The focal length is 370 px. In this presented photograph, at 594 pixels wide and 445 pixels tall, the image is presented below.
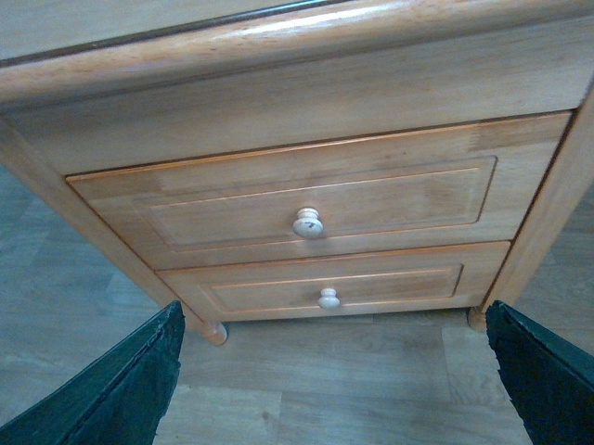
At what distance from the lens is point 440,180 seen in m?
0.280

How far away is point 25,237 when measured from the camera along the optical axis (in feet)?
2.805

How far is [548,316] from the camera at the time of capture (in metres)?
0.544

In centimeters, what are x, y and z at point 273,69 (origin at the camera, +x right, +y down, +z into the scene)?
(-1.4, -8.9, 20.8)

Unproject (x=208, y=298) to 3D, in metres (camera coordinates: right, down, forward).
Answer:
(-0.111, 0.089, 0.457)

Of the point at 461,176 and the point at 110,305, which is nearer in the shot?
the point at 461,176

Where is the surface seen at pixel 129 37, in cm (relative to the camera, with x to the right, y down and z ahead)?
(-9.0, -10.1, 19.5)

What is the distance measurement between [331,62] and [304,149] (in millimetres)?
67

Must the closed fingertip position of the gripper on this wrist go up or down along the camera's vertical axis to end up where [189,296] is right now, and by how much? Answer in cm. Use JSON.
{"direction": "down", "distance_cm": 6.3}

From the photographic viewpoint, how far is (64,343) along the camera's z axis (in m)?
0.666

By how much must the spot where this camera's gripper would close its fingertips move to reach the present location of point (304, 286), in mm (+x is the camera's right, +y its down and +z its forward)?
(0, 45, 322)

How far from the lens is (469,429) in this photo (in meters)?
0.476

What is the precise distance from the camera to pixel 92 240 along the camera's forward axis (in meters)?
0.351

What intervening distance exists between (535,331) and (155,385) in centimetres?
8.7

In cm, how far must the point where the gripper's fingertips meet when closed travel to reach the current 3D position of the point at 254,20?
15.5

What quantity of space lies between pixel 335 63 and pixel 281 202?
12.6cm

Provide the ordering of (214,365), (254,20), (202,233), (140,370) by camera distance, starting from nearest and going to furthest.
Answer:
(140,370), (254,20), (202,233), (214,365)

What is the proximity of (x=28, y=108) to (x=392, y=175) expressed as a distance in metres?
0.246

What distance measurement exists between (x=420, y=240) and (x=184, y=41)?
0.841ft

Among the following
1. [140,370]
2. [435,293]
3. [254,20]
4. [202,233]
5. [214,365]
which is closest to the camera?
[140,370]

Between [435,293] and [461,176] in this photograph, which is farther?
[435,293]

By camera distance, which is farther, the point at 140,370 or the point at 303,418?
the point at 303,418

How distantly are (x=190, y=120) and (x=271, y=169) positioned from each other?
67mm

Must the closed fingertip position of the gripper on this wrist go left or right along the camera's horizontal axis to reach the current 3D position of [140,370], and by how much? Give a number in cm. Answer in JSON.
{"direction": "left", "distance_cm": 4.1}

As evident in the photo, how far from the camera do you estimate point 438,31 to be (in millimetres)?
183

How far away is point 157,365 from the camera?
83mm

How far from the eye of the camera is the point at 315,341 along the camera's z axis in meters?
0.584
